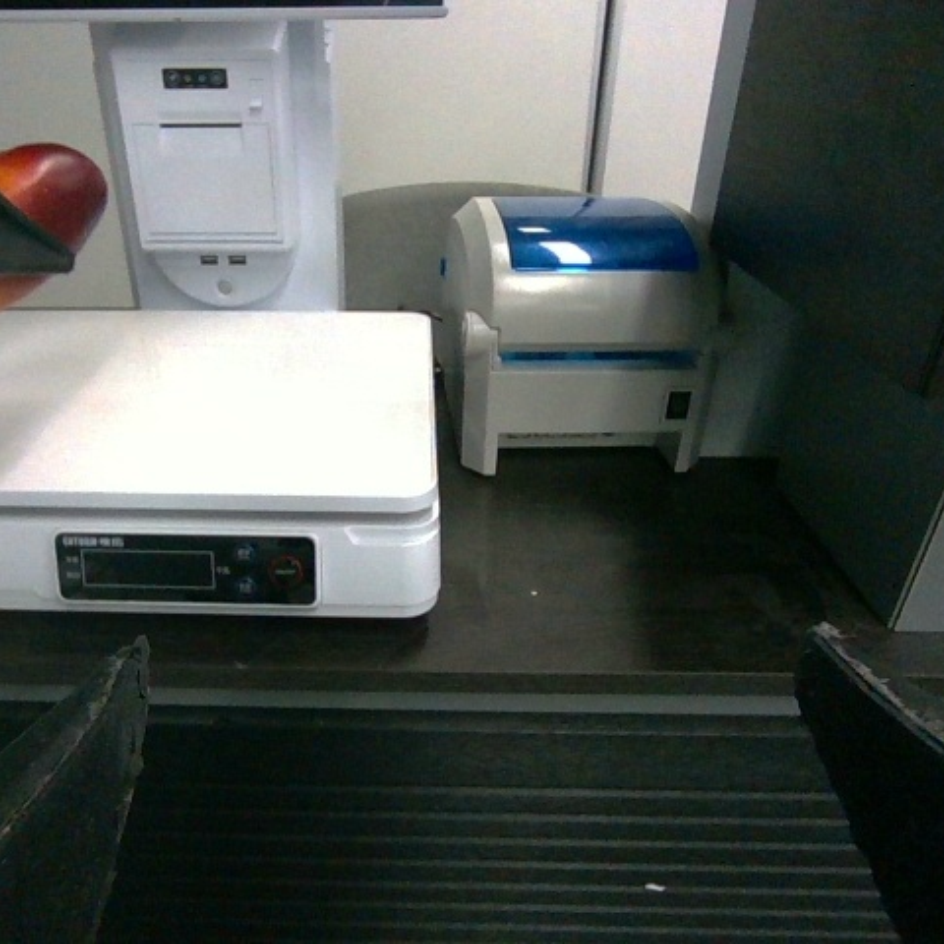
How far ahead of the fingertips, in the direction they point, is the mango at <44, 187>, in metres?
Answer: The forward distance from the fingertips along the approach axis to the mango at <44, 187> is 0.275 metres.
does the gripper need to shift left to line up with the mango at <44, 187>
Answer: yes
